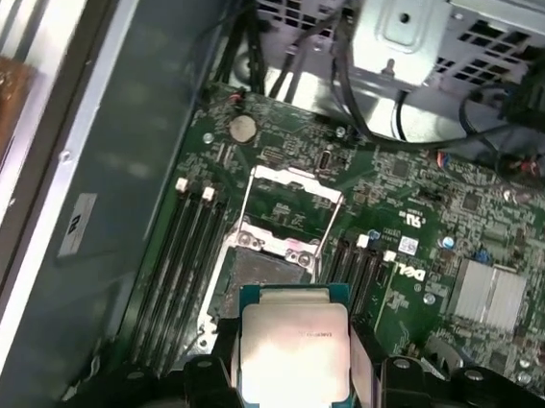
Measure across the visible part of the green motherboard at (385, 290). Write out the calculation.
True size ≈ 30.1 cm
Endpoints: (157, 217), (544, 342)
Size in the image = sqrt((544 - 157)^2 + (342 - 217)^2) = 407 px
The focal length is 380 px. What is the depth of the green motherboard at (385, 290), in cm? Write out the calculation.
Distance from the camera = focal length * true size / size in the image = 380 * 30.1 / 407 = 28.1 cm
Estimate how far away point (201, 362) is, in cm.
11.1
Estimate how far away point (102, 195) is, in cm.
19.3
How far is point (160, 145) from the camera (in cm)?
25.2
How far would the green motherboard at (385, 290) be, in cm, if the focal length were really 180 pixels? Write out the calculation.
Distance from the camera = focal length * true size / size in the image = 180 * 30.1 / 407 = 13.3 cm
